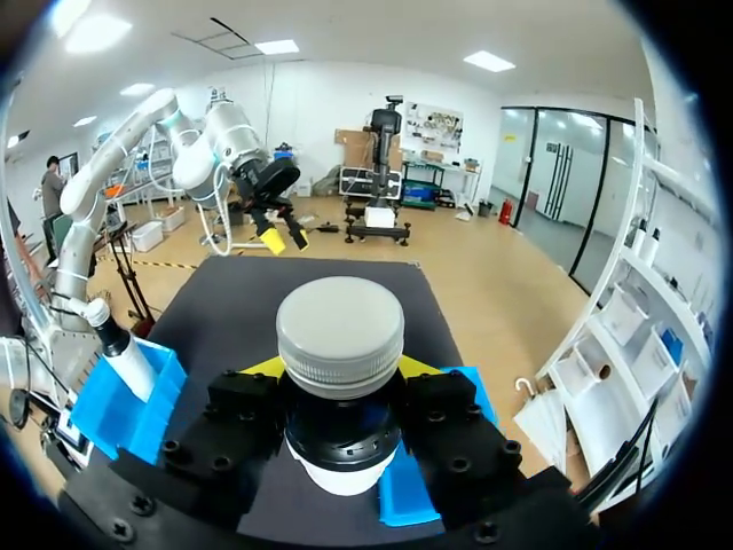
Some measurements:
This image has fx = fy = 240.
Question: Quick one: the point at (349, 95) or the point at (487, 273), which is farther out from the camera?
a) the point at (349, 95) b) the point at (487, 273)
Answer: a

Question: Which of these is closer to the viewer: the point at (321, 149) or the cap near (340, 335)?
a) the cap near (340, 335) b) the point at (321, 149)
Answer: a

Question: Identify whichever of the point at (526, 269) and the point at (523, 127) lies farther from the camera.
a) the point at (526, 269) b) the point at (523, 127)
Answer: b

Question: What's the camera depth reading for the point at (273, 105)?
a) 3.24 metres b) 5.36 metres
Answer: a

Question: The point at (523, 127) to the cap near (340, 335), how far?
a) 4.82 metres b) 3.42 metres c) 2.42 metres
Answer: a

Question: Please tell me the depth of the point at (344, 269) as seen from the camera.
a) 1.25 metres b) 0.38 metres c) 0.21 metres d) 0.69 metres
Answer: d

